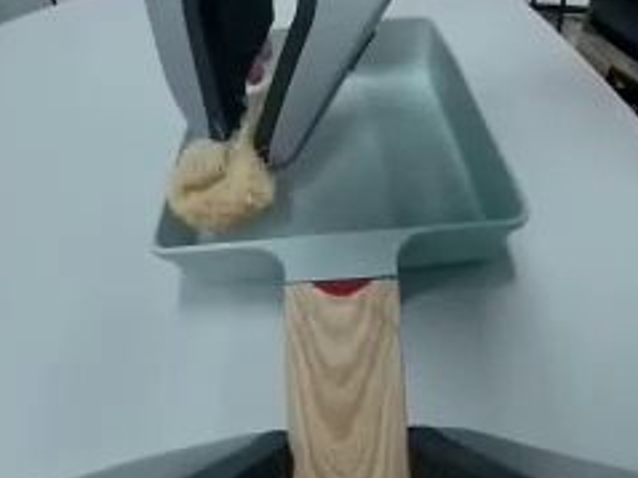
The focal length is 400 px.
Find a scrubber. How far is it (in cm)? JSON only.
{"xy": [220, 185], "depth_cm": 15.7}
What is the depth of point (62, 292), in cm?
18.9
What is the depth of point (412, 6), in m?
0.37
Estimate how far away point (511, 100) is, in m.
0.27
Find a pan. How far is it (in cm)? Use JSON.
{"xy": [423, 180], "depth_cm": 22.3}
